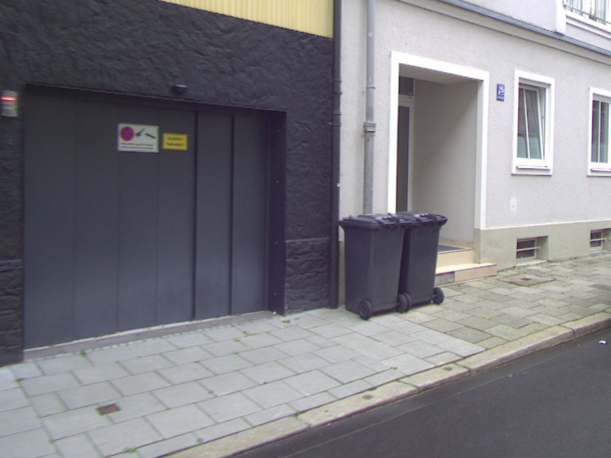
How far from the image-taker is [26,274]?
5097 millimetres

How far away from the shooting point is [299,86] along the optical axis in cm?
618

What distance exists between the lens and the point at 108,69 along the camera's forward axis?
5.03 meters

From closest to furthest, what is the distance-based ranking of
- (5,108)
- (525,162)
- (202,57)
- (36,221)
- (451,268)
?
(5,108) → (36,221) → (202,57) → (451,268) → (525,162)

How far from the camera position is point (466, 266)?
8.02 meters

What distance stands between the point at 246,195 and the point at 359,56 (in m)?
2.10

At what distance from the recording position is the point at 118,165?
18.1 ft

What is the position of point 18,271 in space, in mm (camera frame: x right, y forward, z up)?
(-2239, 4733, -308)

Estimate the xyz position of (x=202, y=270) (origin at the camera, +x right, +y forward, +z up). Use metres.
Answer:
(-1.06, 6.12, -0.40)

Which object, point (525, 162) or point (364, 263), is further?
point (525, 162)

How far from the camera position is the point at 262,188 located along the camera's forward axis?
6405 mm

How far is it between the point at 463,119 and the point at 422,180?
1.25 metres

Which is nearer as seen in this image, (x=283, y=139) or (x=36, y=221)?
(x=36, y=221)

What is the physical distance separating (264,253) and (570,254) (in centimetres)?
614

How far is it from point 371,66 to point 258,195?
1985mm

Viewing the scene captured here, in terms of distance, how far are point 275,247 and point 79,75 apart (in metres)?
2.64

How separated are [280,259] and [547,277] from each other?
4090mm

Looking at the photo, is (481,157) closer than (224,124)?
No

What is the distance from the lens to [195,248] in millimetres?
6082

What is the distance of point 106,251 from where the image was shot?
216 inches

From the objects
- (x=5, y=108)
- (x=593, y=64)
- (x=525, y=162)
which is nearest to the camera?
(x=5, y=108)

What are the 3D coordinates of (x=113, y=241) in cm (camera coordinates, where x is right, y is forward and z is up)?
(-177, 554, -10)

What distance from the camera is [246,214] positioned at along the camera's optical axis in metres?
6.30
